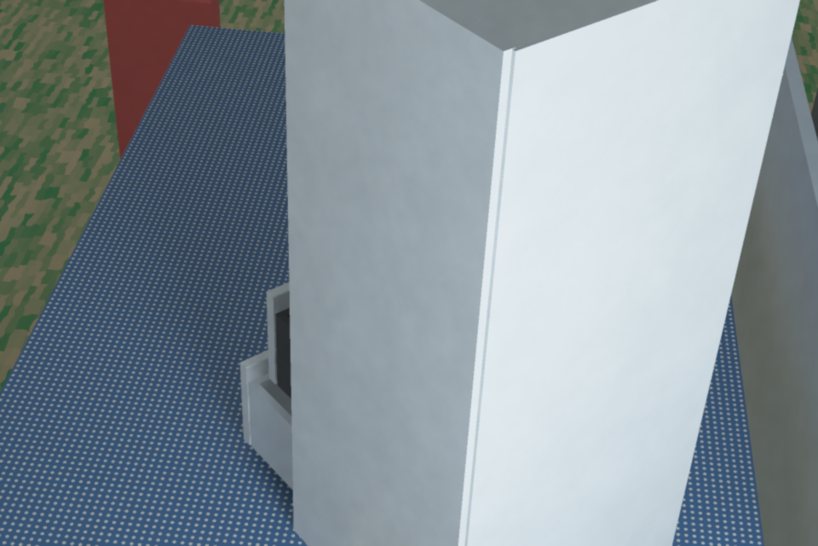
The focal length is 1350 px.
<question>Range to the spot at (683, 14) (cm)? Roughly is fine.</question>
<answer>96</answer>
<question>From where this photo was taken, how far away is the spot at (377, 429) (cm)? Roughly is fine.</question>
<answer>119</answer>
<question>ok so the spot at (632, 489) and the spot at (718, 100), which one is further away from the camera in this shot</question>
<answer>spot at (632, 489)</answer>
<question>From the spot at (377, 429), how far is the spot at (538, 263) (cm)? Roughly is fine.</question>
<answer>27</answer>
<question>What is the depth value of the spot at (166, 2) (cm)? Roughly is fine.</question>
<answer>262</answer>
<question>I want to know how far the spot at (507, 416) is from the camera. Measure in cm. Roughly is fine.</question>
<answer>108</answer>
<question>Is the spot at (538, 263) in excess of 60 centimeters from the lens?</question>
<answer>Yep</answer>
